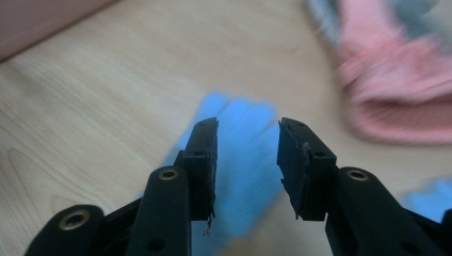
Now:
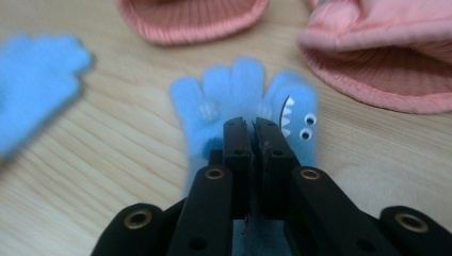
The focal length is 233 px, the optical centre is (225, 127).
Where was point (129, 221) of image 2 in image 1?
on the gripper
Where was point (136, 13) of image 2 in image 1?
[363, 109]
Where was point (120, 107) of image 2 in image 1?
hidden
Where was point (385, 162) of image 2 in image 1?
out of view
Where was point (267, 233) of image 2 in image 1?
moved
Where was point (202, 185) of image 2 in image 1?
on the gripper
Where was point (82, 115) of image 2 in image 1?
hidden
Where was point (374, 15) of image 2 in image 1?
out of view
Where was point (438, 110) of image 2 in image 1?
out of view
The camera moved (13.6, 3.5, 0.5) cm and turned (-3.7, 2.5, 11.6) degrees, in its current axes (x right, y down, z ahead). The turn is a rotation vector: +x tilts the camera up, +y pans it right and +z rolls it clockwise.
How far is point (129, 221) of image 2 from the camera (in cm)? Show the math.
In image 1: it moves with the camera, so can't triangulate
Estimated depth ~ 5.6 cm
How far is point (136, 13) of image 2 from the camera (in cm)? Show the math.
In image 1: (363, 109)
Lens distortion: small
With the camera's turn undone = (363, 109) rotated by (3.7, -2.5, -11.6) degrees = (343, 68)
Disparity in x = 343 - 136 = 207 px
Pixels from centre = 343 - 225 = 118 px
Depth = (focal length * move right - pixels from centre * move ahead) / disparity = (233 * 13.6 - 118 * 0.5) / 207 = (3168.8 - 59) / 207 = 3109.8 / 207 = 15.0 cm
